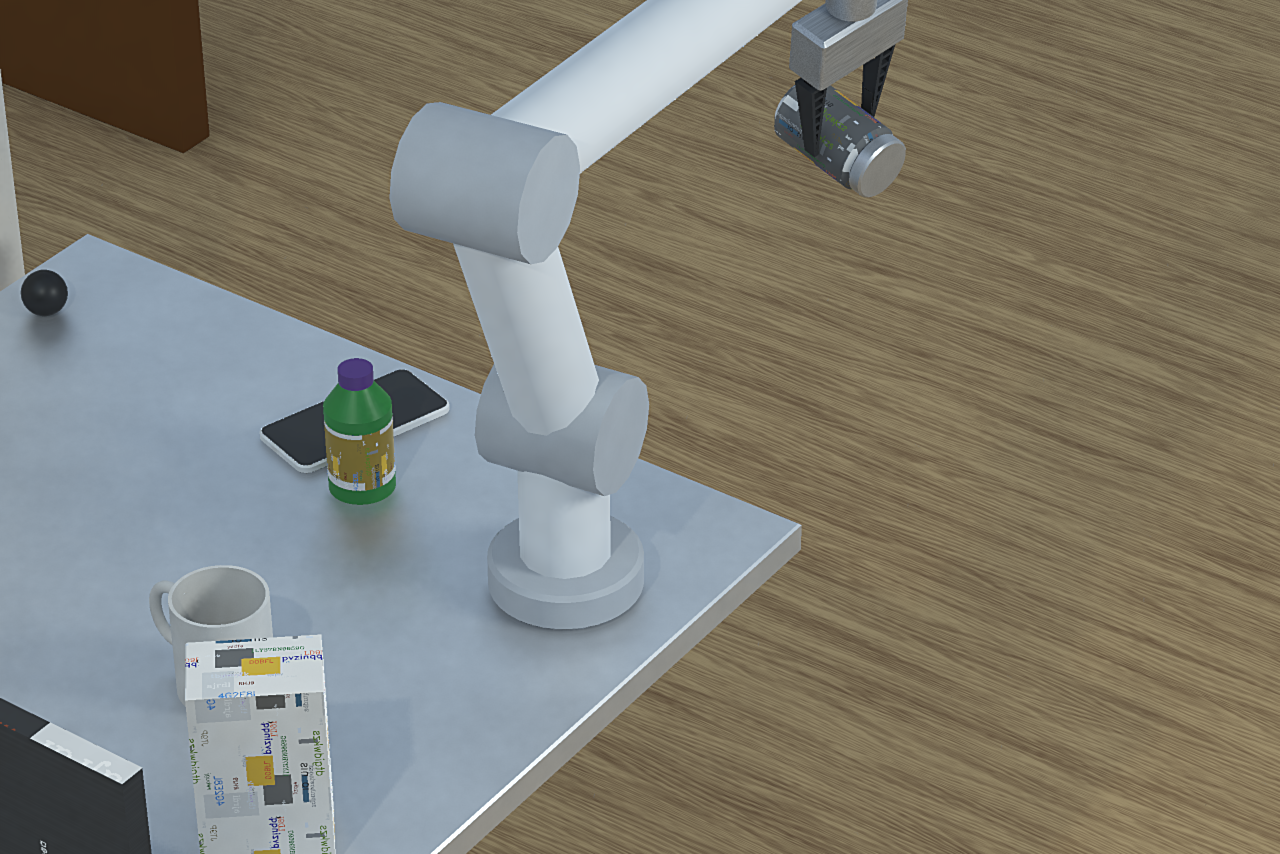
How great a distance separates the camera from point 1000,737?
14.393 ft

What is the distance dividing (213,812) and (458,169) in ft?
1.687

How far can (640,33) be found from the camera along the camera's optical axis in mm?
2949

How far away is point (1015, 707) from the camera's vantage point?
443.1 centimetres

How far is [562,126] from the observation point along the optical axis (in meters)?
2.840

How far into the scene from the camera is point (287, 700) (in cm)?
278.3

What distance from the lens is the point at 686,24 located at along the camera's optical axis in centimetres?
298.1

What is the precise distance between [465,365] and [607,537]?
1.916 m

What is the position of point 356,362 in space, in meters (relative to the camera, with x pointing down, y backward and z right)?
(-0.054, -3.211, -0.239)

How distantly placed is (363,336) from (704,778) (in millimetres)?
1005

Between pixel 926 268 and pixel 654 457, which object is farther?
pixel 926 268

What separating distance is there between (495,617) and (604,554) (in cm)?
10.4

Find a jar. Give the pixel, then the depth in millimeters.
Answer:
[845, 143], 3431 millimeters

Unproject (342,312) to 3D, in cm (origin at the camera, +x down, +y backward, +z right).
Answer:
(-15.4, -511.7, -40.0)

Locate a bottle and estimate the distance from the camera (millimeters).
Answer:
(359,436), 3210 millimeters

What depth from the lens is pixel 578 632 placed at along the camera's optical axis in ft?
10.193

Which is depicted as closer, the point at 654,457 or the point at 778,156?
the point at 654,457

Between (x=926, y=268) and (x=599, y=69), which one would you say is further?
(x=926, y=268)

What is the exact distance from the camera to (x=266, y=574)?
3.173 m
